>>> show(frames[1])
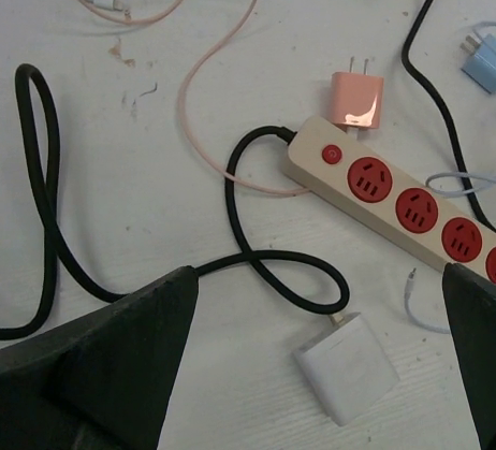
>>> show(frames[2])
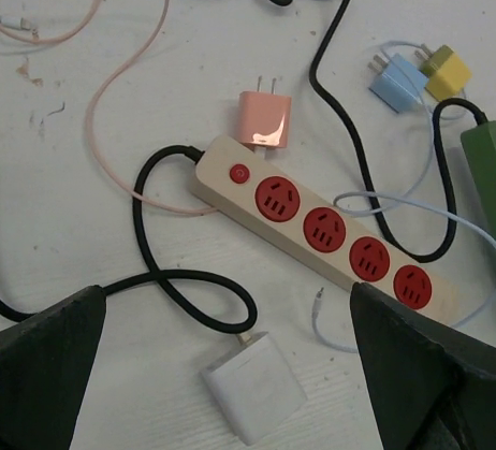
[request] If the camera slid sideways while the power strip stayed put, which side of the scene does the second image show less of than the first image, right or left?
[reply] Left
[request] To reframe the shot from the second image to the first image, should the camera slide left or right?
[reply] Left
